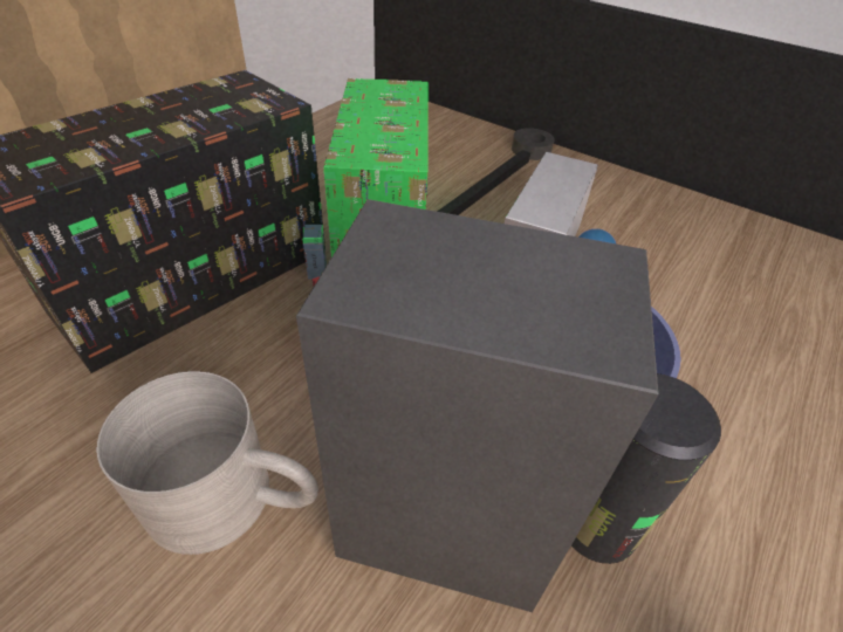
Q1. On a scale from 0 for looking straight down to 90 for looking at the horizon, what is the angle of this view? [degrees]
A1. 46 degrees.

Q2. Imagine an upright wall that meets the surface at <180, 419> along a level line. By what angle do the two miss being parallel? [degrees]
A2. 0 degrees.

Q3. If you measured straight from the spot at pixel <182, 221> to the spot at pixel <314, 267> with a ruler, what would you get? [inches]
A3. 5.2 inches.

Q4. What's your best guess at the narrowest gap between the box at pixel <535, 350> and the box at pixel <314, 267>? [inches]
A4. 7.9 inches.

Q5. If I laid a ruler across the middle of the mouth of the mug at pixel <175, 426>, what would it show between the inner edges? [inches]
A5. 3.2 inches.

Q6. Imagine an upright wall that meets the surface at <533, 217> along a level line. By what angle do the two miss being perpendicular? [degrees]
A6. 1 degree.

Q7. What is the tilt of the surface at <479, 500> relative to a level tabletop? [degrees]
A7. 90 degrees.

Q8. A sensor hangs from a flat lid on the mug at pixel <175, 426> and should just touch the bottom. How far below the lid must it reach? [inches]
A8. 2.8 inches.

